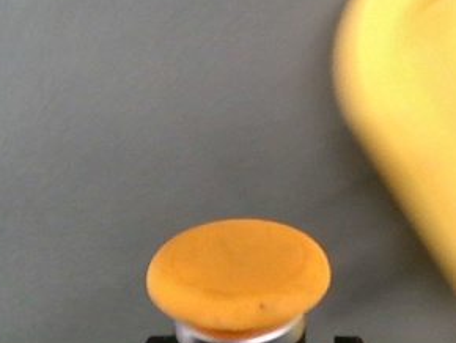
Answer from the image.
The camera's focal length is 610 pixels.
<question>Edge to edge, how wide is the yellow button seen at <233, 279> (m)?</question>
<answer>0.039 metres</answer>
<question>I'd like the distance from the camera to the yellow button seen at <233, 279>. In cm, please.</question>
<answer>12.7 centimetres</answer>
